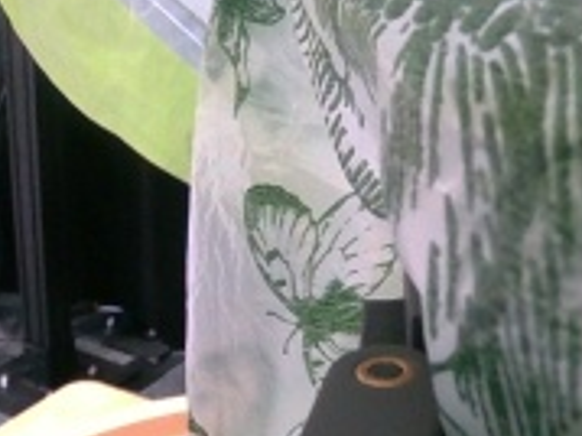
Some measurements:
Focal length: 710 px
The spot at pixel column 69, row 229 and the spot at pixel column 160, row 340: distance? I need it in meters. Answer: 0.35 m
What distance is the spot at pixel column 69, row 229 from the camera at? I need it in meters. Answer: 1.77 m
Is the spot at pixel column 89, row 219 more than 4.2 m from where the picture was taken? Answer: nope
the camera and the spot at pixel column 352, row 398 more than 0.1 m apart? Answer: nope
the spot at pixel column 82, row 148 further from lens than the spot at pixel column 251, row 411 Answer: yep
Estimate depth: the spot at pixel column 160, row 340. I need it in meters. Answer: 1.86 m
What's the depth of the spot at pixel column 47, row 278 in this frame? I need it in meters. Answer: 1.76 m
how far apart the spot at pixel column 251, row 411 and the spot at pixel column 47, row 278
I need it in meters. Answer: 1.69 m
